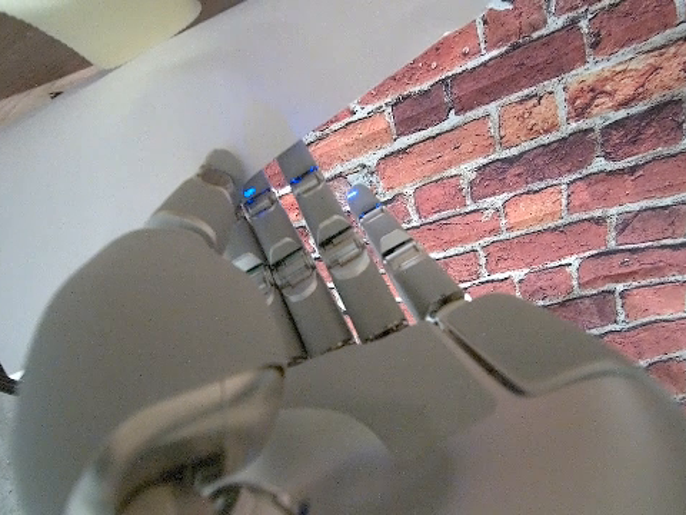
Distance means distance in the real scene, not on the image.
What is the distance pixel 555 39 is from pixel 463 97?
5.32 inches

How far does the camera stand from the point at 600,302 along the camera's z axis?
65.4 centimetres

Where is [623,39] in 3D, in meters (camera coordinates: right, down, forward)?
(0.399, -0.289, 0.526)

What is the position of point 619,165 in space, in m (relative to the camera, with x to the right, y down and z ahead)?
(0.443, -0.137, 0.586)

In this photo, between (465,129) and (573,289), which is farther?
(573,289)

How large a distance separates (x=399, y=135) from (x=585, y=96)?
0.281 meters

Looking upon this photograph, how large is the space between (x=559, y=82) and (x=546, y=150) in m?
0.094

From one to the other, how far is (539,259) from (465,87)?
31.8cm

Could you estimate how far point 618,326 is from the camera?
0.663 m

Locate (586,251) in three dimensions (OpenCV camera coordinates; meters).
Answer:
(0.431, -0.009, 0.635)

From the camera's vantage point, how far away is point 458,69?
0.542 meters

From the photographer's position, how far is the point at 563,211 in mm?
618

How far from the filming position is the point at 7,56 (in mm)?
184

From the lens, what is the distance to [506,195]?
614 mm

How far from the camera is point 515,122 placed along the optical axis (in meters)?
0.575

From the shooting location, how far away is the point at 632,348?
670 millimetres

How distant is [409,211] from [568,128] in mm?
269

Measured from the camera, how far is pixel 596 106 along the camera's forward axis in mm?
561

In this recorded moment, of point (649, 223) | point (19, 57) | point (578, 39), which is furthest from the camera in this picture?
point (649, 223)

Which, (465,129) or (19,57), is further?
(465,129)

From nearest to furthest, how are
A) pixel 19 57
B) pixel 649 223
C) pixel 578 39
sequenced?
pixel 19 57 < pixel 578 39 < pixel 649 223

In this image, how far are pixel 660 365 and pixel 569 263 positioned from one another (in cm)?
25.0
